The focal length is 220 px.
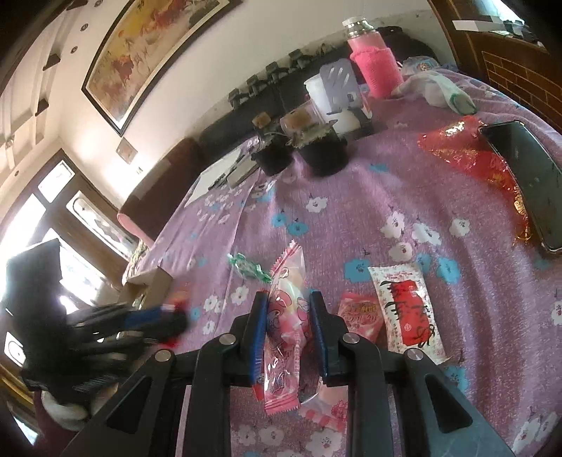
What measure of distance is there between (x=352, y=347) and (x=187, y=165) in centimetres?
190.2

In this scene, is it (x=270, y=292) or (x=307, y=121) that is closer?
(x=270, y=292)

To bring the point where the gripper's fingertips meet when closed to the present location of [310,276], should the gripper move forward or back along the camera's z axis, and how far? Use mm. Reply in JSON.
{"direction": "forward", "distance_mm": 63}

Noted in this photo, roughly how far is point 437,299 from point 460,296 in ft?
0.058

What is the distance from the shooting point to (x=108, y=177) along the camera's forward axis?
226.4 centimetres

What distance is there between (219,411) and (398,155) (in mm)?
263

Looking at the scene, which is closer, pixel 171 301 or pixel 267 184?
pixel 171 301

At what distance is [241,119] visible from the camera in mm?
1380

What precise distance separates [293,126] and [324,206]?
0.115 m

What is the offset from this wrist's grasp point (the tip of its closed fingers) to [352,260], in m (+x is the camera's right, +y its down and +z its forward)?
(0.055, -0.021, 0.047)

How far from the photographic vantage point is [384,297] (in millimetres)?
122

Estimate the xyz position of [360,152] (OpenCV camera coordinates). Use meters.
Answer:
(0.098, -0.119, 0.258)

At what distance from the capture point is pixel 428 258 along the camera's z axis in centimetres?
12.7

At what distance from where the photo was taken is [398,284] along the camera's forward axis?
0.415 ft

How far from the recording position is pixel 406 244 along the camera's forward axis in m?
0.148

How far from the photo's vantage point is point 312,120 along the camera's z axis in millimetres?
249

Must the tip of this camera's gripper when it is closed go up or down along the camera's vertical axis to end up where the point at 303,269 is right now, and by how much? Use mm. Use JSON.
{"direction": "up", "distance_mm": 21}

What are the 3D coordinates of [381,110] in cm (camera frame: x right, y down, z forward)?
(16.5, -22.9, 29.9)

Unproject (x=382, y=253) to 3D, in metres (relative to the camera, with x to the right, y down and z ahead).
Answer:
(0.078, 0.010, 0.163)

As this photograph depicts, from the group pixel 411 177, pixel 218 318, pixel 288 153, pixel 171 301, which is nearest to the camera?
pixel 411 177

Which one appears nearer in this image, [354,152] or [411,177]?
[411,177]

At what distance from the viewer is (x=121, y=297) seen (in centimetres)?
40.8

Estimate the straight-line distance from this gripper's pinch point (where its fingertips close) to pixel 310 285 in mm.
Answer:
60

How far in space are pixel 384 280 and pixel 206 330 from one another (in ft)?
0.652

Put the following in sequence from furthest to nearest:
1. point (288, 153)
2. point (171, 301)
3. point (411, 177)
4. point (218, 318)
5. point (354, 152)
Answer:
point (288, 153), point (171, 301), point (354, 152), point (218, 318), point (411, 177)

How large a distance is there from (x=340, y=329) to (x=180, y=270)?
342mm

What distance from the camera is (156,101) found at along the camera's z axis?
1449 millimetres
